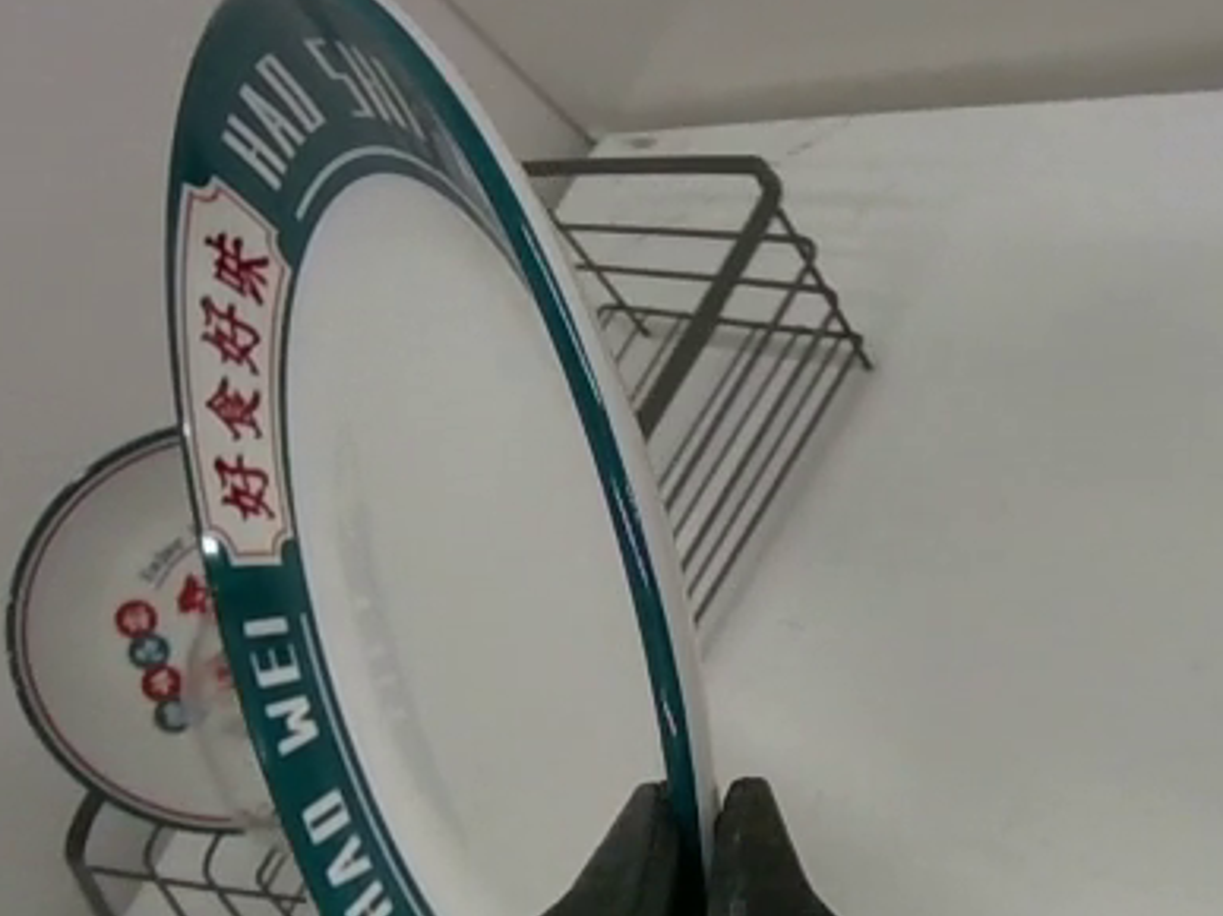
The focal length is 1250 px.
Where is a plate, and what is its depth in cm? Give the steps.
Location: (105, 608)
Edge pixels: (91, 467), (130, 809)
Size in the image = √((130 − 91)² + (809 − 467)²) = 344 px
True size ≈ 15.6 cm
Distance = focal length × true size / size in the image = 1250 × 15.6 / 344 = 56.7 cm
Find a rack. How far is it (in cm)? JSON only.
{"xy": [709, 320], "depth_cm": 47.6}
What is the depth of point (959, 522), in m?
0.486
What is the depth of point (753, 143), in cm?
71.1
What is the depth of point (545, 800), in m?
0.214
